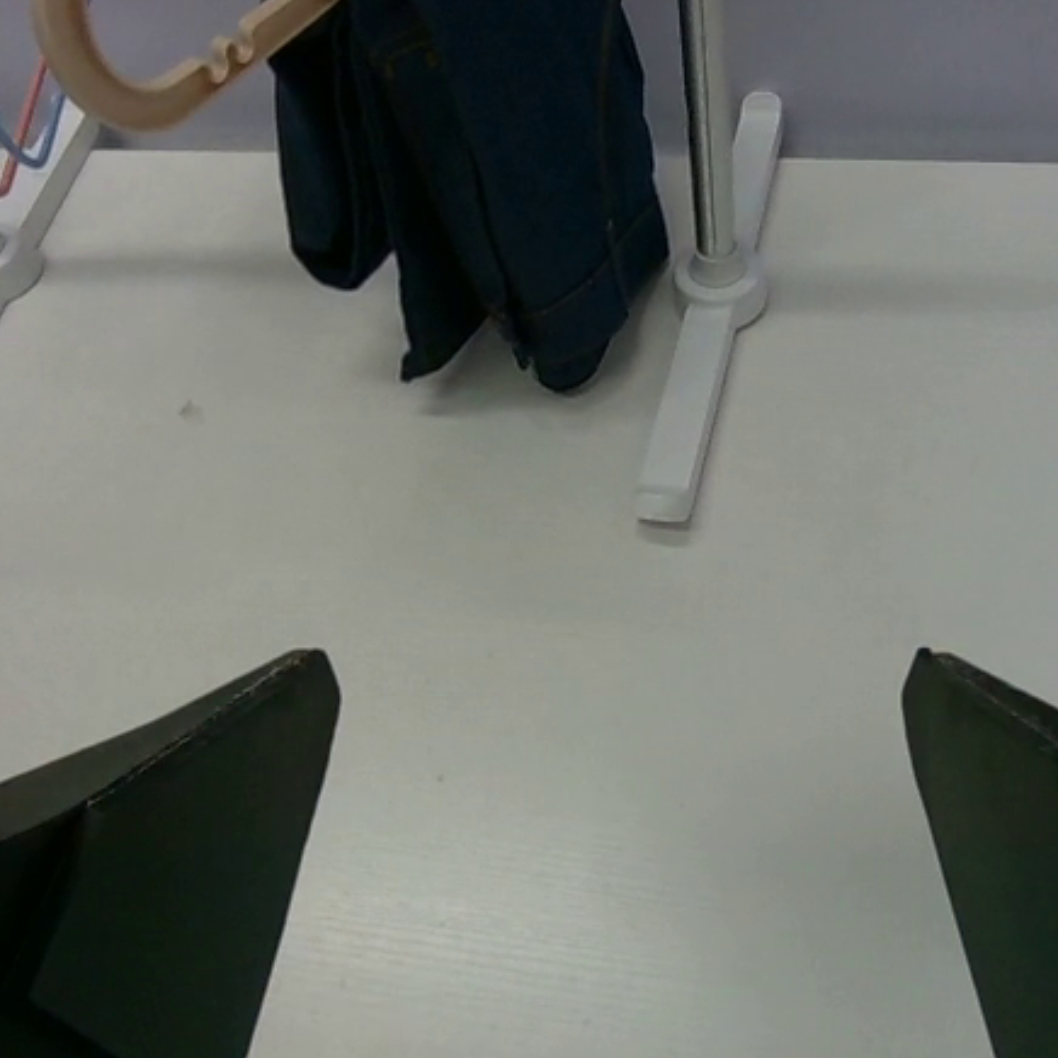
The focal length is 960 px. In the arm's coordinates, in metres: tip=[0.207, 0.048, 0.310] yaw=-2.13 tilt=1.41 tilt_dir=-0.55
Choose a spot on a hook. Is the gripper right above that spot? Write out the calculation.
Hook: at (132, 105)
Where the gripper would land: (673, 962)
Offset right in the image ≈ -0.158 m
Offset up in the image ≈ 0.214 m
Image right, in the arm's axes = (cos(yaw), sin(yaw)) = (cos(-2.13), sin(-2.13)) = (-0.531, -0.848)
Image up, in the arm's axes = (-sin(yaw), cos(yaw)) = (0.848, -0.531)
Move = offset right · image right + offset up · image up = -0.158 · (-0.531, -0.848) + 0.214 · (0.848, -0.531) = (0.265, 0.020) m
Goal = tip + move = (0.207, 0.048) + (0.265, 0.020) = (0.472, 0.068) m
Length of the move = √(0.265² + 0.020²) = 0.266 m
Lined up (within 0.02 m)? 0.266 ≥ 0.02, so no
